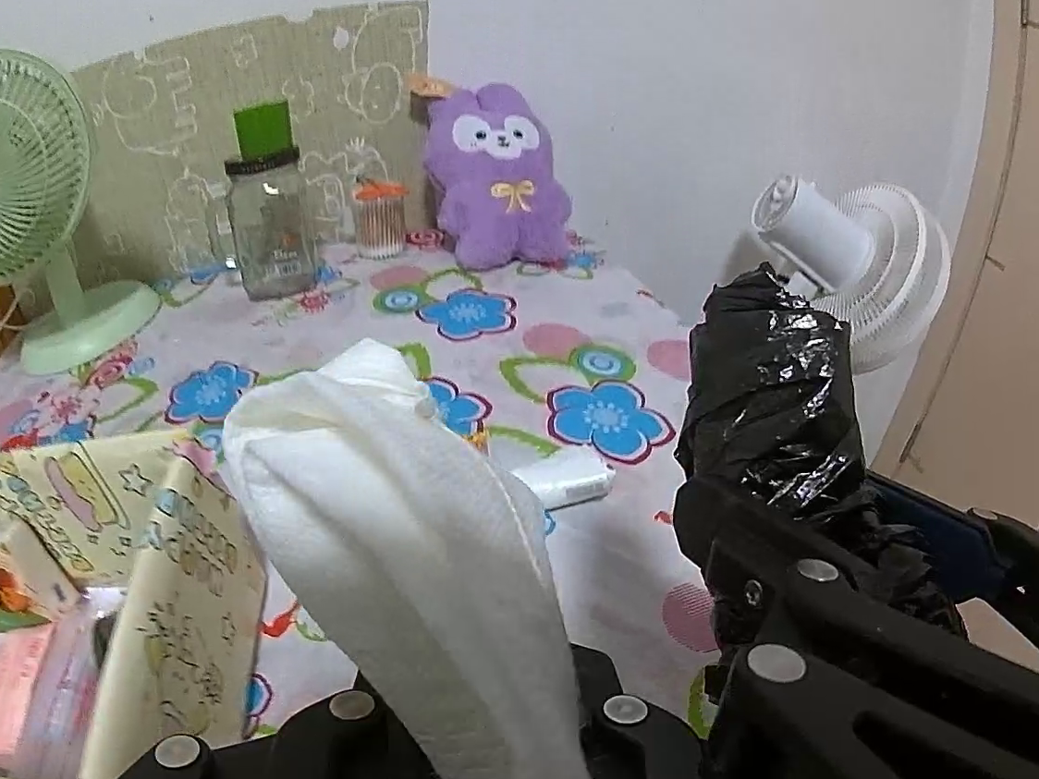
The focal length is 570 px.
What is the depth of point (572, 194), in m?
0.659
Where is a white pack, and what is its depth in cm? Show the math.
Pixel: (568, 481)
Edge pixels: (555, 453), (577, 505)
Apparent span = √((577 − 555)² + (505 − 453)²) = 56 px
Real span ≈ 2.9 cm
Depth = focal length × real span ÷ apparent span = 570 × 2.9 ÷ 56 = 29.5 cm
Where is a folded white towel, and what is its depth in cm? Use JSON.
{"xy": [411, 546], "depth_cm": 6.9}
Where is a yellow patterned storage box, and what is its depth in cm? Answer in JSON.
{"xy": [180, 546], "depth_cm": 17.1}
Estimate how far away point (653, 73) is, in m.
0.570
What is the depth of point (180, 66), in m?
0.440
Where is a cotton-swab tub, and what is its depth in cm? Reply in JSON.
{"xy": [381, 218], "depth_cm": 54.3}
